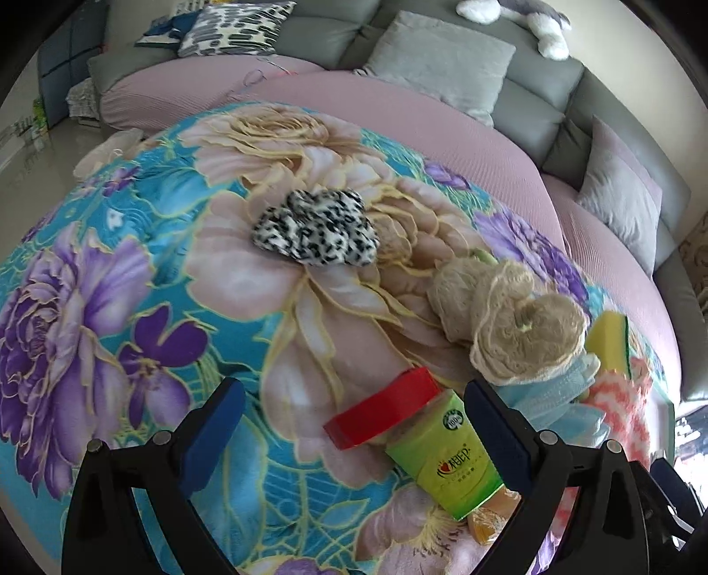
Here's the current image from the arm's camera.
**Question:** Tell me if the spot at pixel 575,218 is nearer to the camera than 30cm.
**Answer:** Nope

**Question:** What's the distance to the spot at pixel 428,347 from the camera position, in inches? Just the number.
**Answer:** 6.7

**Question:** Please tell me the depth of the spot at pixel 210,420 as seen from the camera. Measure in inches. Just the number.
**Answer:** 3.0

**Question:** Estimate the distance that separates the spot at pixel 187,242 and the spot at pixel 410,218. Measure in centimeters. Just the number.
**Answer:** 18.6

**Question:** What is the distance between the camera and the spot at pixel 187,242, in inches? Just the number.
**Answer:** 6.4

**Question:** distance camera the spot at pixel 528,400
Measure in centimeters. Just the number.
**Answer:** 12.9

